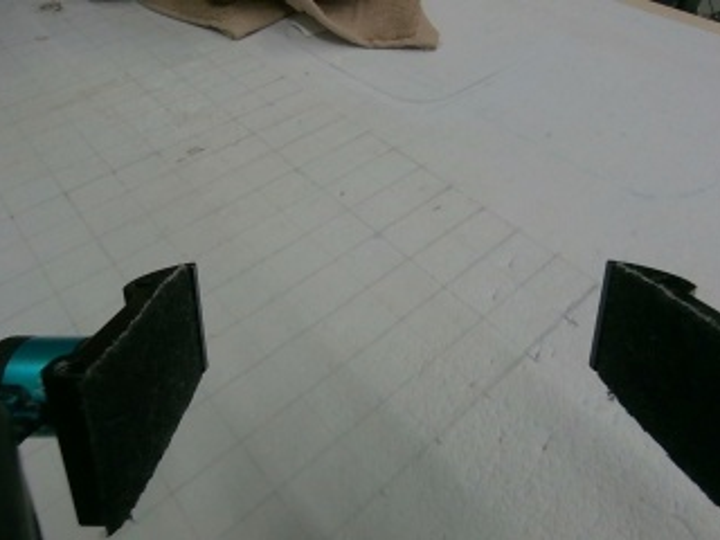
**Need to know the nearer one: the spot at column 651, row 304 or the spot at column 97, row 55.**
the spot at column 651, row 304

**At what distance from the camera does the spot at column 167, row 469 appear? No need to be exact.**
15 cm

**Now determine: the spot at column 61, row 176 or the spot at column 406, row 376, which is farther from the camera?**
the spot at column 61, row 176

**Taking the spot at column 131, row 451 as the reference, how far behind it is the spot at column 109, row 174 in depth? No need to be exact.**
16 cm

